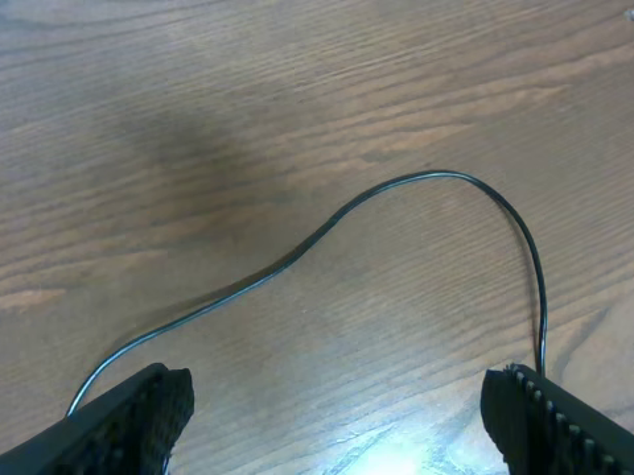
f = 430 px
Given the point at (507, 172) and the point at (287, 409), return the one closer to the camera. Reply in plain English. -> Comparing how far the point at (507, 172) and the point at (287, 409) are from the camera, the nearer is the point at (287, 409).
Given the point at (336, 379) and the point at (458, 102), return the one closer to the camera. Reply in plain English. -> Comparing how far the point at (336, 379) and the point at (458, 102) are from the camera, the nearer is the point at (336, 379).
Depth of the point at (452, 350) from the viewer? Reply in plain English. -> The point at (452, 350) lies at roughly 310 mm from the camera.
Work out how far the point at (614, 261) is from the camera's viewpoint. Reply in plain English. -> In this image, the depth of the point at (614, 261) is roughly 333 mm.
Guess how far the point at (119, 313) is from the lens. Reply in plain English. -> The point at (119, 313) is at a depth of 310 mm.
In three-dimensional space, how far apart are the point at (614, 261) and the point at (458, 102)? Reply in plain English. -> The Euclidean distance from the point at (614, 261) to the point at (458, 102) measures 185 mm.
